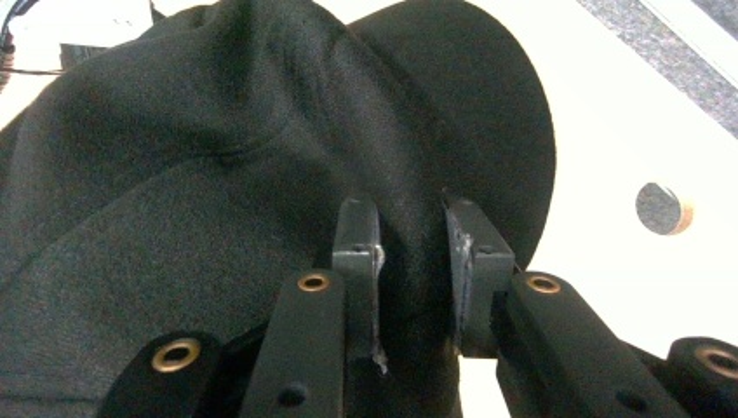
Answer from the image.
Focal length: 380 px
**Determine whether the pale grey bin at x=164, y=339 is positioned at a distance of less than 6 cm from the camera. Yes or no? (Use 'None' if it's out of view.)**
None

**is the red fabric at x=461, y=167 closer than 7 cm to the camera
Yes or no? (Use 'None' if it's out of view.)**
None

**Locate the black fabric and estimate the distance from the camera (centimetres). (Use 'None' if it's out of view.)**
x=261, y=131, 15.2 cm

